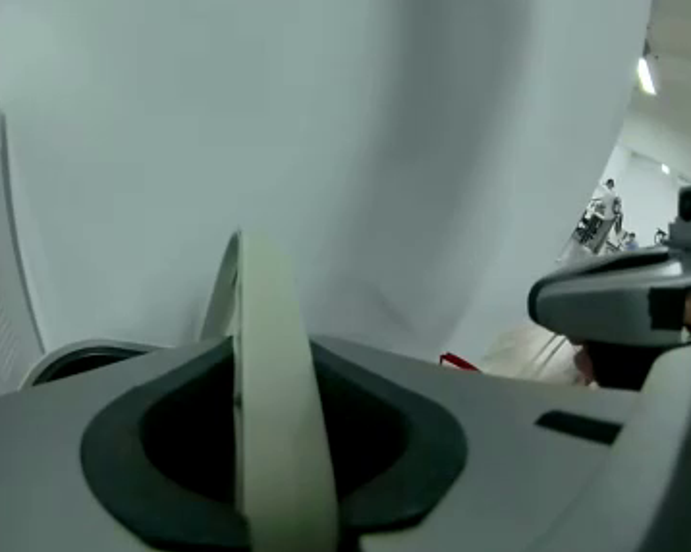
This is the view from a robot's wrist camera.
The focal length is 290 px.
If I drew a straight line from the point at <138, 147> to the point at <87, 172>, how long would it be? In mm, please. 57 millimeters.
Length of the straight line joining the point at <51, 321> and the point at <10, 261>? In mm, please. 119 millimeters.
I'm wondering how far the point at <45, 99> is from the point at <197, 307>. In mm, please. 293 millimeters.
How much distance separates the camera from the point at <138, 147>? In mm, please. 195 millimeters.
How far is the point at <87, 172> from me, looking through this camera? In mm, please. 185 millimeters.
